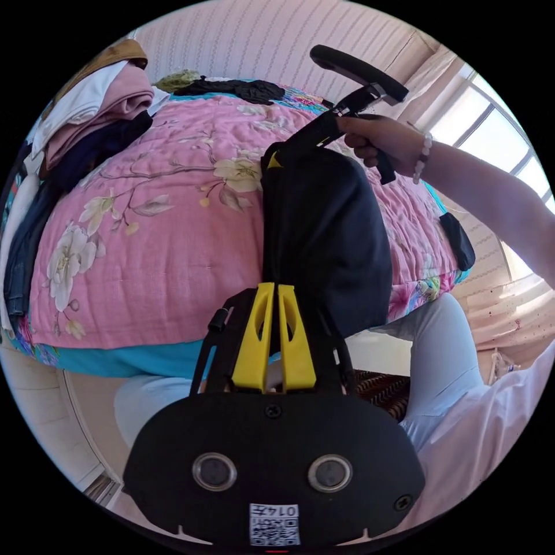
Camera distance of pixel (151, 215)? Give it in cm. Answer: 15.4 centimetres
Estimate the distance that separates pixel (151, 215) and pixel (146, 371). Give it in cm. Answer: 19.2 centimetres
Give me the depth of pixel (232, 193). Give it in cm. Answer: 19.8 centimetres
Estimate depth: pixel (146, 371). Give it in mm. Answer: 143 millimetres
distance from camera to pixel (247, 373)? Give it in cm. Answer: 6.3 centimetres
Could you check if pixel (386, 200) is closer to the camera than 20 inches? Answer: yes
